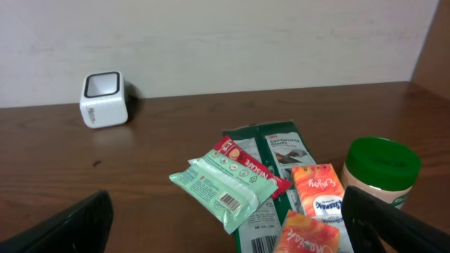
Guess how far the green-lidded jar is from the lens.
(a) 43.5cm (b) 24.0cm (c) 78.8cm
b
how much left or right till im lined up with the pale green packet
Right by 0.5cm
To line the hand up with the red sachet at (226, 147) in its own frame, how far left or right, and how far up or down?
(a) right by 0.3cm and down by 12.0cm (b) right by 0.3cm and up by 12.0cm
a
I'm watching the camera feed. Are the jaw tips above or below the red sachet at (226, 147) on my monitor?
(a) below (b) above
a
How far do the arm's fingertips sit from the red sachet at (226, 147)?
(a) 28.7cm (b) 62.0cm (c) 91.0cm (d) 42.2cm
a
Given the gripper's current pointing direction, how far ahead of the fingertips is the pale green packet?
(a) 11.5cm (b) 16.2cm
b
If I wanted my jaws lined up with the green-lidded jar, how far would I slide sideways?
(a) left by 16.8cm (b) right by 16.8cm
b
